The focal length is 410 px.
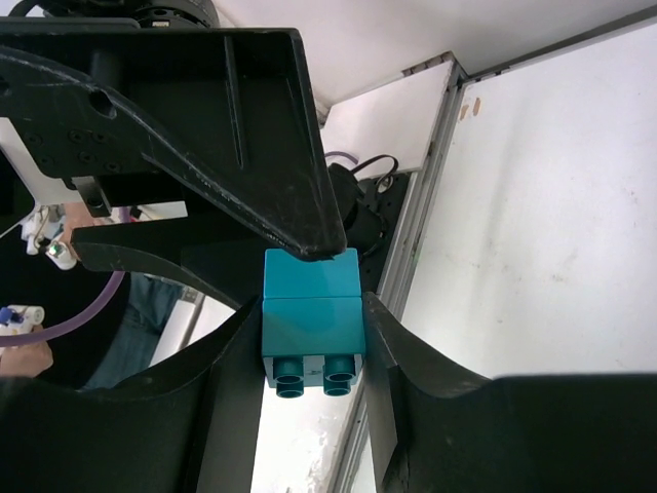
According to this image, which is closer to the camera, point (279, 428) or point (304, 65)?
point (304, 65)

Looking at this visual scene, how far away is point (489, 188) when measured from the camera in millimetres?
465

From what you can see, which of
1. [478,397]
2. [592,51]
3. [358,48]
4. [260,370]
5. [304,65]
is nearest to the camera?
[478,397]

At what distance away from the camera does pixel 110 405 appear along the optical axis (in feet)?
0.14

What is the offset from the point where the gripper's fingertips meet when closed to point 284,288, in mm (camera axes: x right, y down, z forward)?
(-10, -7, -17)

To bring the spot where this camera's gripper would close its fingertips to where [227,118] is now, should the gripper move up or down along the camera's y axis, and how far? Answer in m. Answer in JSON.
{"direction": "up", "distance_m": 0.062}

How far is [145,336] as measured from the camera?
963 millimetres

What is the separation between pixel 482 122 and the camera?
1.694 ft

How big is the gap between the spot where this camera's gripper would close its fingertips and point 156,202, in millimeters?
102

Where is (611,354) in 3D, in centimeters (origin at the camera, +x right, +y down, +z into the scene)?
(21.9, 8.2, 31.2)

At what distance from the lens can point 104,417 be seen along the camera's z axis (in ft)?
0.14

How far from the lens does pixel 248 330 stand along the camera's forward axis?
0.11m

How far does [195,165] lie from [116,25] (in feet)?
0.19

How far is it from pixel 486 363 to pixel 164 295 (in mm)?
835

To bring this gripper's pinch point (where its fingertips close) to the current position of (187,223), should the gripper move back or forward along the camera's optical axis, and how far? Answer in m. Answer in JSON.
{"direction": "forward", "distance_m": 0.033}

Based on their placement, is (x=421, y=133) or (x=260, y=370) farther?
(x=421, y=133)

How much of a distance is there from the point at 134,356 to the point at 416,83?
0.84 metres

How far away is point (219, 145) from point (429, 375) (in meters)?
0.09

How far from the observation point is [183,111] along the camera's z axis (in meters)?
0.13

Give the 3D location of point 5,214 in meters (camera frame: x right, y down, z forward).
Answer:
(-0.144, -0.016, 0.178)

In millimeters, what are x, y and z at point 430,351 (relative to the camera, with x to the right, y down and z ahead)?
(22, 23, 90)

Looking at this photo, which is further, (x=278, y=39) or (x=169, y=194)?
(x=169, y=194)

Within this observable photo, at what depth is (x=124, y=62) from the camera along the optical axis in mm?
131

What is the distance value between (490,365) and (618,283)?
12.7cm

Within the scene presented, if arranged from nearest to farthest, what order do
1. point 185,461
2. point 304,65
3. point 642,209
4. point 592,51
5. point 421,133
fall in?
point 185,461, point 304,65, point 642,209, point 592,51, point 421,133

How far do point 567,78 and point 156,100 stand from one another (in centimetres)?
48.0

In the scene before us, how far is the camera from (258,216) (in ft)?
0.39
